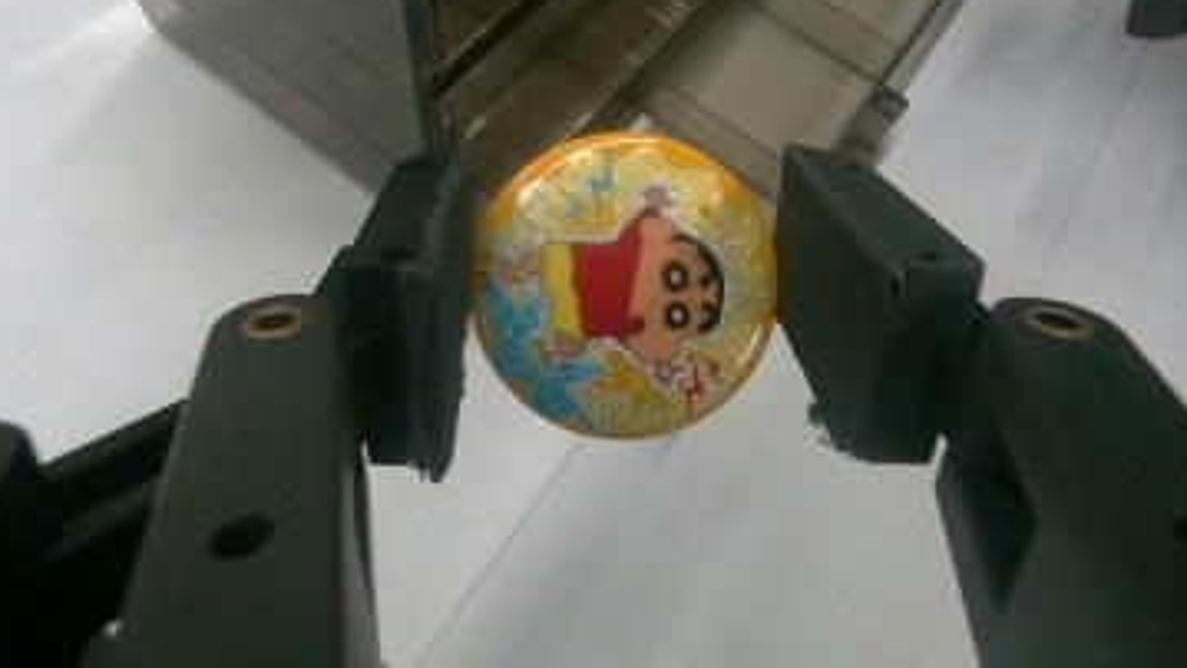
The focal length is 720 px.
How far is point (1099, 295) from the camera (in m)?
0.24
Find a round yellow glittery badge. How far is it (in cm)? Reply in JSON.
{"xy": [623, 246], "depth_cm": 9.1}
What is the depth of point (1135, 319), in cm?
23.5
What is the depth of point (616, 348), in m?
0.09
